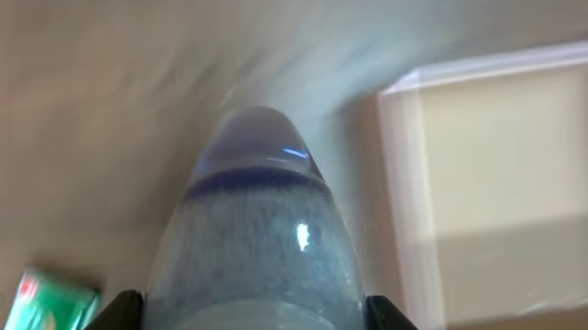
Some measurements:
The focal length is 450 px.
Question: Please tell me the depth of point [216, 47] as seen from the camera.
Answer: 32.6 centimetres

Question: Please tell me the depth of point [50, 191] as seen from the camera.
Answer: 32.6 centimetres

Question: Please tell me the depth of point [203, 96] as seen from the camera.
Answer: 32.8 centimetres

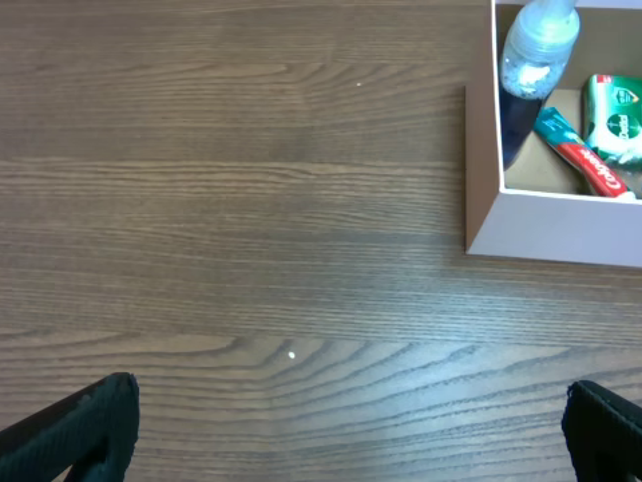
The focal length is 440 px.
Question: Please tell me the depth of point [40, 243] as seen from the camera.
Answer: 39.6 centimetres

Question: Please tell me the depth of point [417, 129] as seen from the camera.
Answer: 40.5 centimetres

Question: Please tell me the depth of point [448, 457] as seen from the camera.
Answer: 29.0 centimetres

